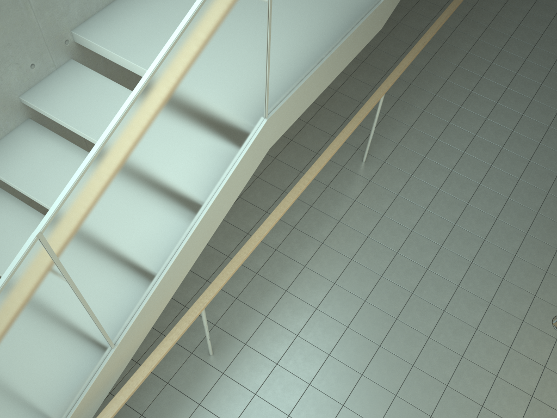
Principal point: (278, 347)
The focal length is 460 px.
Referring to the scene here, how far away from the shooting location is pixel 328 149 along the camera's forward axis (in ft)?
12.3

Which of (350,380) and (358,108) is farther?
(358,108)

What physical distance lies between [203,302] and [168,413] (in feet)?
3.47

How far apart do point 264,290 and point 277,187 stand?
1.23m

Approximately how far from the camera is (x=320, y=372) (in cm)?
388

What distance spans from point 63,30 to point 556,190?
4736mm

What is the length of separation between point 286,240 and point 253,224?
14.5 inches

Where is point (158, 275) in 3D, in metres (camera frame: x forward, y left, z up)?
(2.65, 0.69, 0.41)

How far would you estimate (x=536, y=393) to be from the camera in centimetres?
390

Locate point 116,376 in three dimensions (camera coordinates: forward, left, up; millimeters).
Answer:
(2834, 992, -177)

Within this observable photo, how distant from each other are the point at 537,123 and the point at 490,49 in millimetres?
1317

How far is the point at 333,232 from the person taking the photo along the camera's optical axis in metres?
4.49

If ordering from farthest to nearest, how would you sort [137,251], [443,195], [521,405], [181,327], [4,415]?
[443,195] > [521,405] > [181,327] > [137,251] > [4,415]

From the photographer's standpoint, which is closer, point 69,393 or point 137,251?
point 137,251

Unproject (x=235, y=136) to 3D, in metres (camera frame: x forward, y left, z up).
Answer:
(2.57, 0.24, 1.17)

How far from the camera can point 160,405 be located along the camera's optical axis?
369cm

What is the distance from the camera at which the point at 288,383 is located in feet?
12.5

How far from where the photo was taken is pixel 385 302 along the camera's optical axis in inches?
165

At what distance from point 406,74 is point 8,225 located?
15.8 feet

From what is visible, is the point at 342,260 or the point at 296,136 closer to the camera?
the point at 342,260

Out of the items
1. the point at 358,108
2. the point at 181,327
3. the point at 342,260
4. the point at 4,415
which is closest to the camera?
the point at 4,415

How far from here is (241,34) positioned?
7.00 feet

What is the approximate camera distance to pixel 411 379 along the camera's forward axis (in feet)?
12.8
